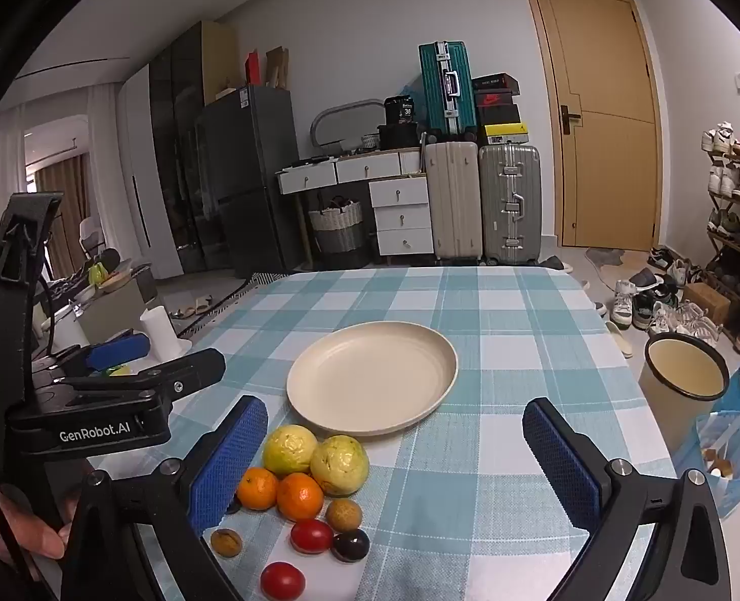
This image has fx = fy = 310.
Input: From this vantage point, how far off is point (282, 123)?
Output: 2013 millimetres
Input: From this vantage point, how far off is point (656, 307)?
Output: 931 millimetres
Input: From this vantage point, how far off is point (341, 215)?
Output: 1892 millimetres
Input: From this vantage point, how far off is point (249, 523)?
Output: 205 millimetres
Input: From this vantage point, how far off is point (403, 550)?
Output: 173 millimetres
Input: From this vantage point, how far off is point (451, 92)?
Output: 1411 millimetres
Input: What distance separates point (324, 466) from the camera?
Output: 216 millimetres
